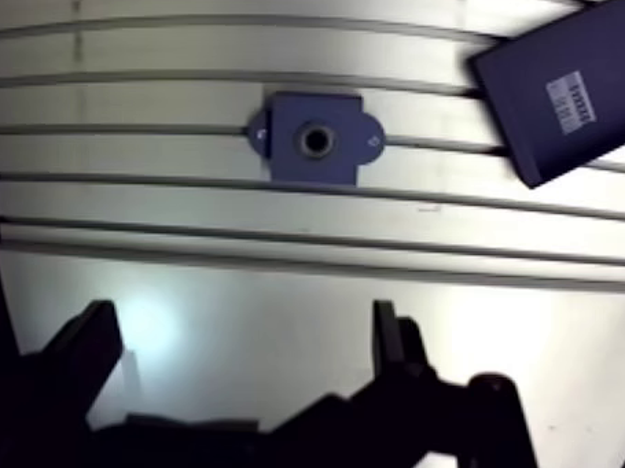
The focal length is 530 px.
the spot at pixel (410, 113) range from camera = 44.8 cm
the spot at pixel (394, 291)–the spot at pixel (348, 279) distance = 4.7 cm
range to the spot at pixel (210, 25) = 42.9 cm
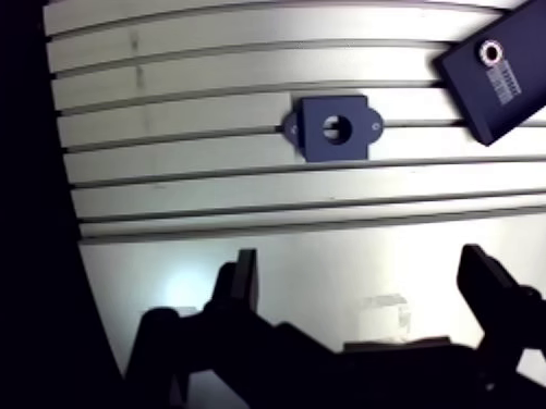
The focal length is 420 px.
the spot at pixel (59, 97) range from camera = 47.4 cm
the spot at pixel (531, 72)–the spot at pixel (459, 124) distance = 13.0 cm
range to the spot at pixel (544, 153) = 50.1 cm
